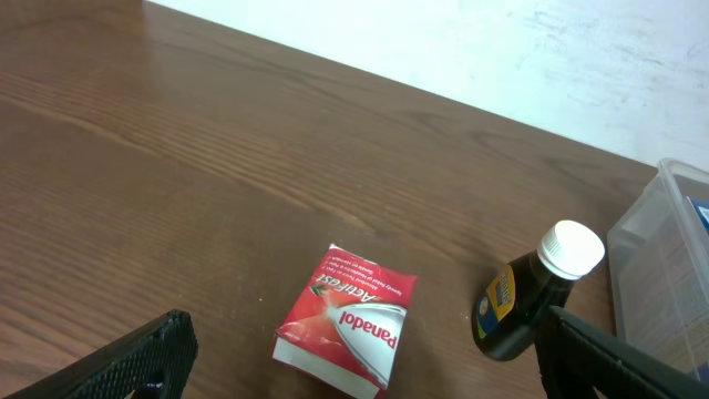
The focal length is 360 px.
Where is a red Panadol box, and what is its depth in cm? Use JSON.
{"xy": [338, 333], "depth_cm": 21.7}
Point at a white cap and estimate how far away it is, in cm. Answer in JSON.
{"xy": [572, 249], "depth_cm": 20.3}
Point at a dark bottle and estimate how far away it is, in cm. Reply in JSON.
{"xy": [533, 286], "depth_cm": 22.1}
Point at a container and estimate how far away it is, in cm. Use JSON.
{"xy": [658, 237], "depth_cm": 30.0}
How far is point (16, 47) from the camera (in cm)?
43.5
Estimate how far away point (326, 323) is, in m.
0.22
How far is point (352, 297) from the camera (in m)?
0.24
